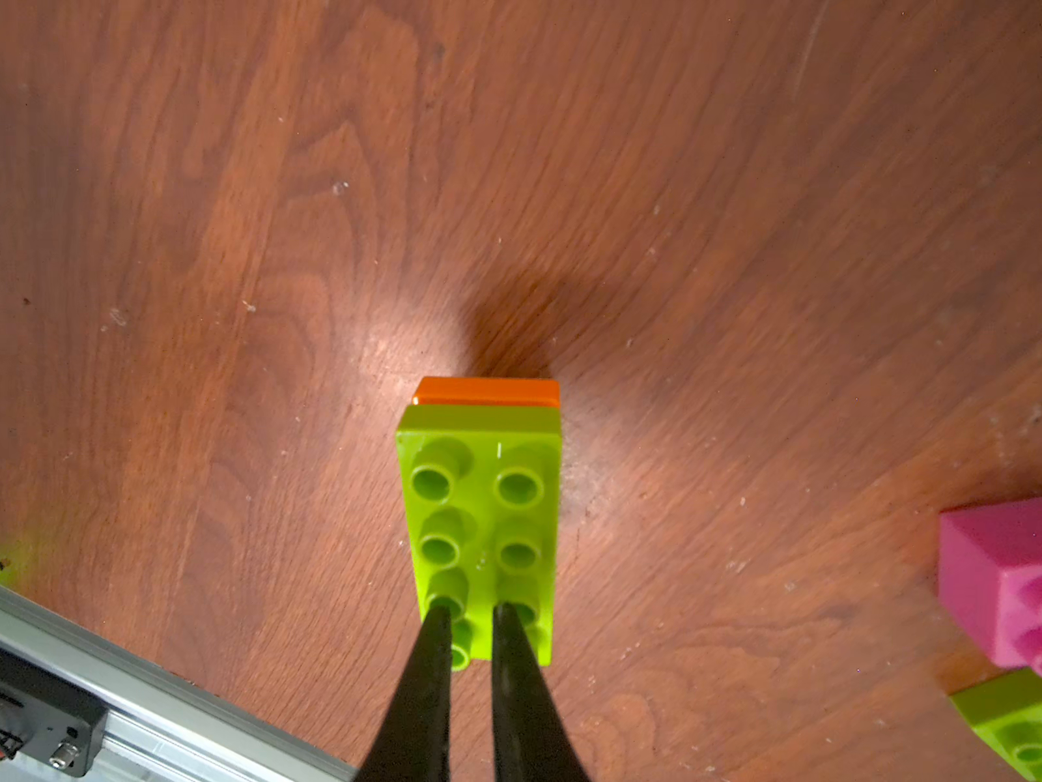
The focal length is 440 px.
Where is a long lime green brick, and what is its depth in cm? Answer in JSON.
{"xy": [480, 457], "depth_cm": 8.6}
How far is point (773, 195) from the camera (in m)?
0.10
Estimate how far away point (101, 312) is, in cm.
13.3
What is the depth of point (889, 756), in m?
0.16
